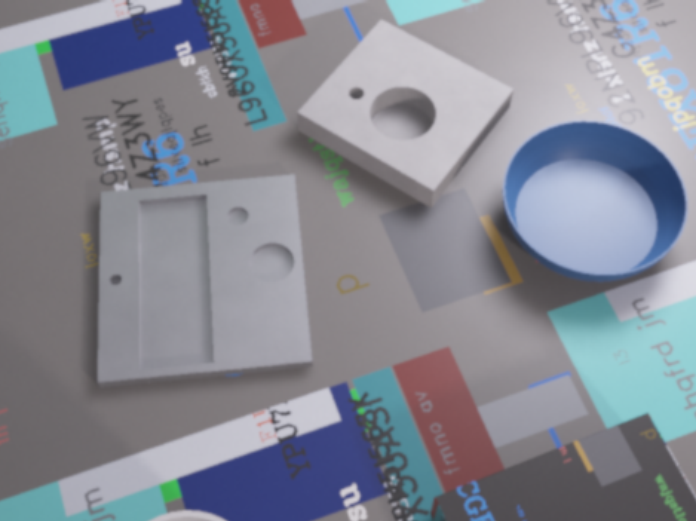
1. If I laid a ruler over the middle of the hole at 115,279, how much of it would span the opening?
8 mm.
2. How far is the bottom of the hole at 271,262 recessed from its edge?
5 mm.
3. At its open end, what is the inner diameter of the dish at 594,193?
120 mm.
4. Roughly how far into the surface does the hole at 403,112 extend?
21 mm.
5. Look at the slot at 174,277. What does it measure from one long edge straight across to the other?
48 mm.
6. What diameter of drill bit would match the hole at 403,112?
48 mm.
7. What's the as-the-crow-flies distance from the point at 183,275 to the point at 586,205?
284 mm.
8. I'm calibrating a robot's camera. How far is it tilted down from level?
61 degrees.
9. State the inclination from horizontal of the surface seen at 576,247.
0 degrees.
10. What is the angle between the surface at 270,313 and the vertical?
90 degrees.
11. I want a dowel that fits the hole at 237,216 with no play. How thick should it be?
15 mm.
